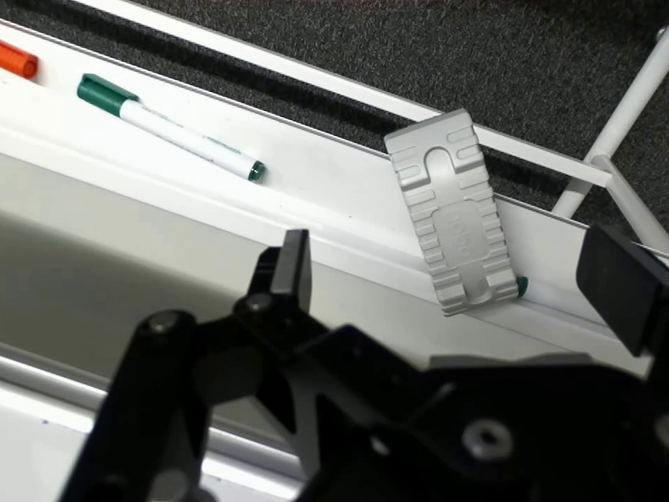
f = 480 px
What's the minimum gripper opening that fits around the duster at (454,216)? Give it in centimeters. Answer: Just about 4.9 cm.
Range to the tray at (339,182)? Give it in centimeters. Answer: Roughly 33.6 cm.
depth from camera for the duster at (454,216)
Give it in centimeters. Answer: That's 28.0 cm.
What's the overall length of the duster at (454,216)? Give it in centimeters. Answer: Approximately 11.9 cm.
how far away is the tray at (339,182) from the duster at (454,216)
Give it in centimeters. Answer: It's about 9.5 cm.
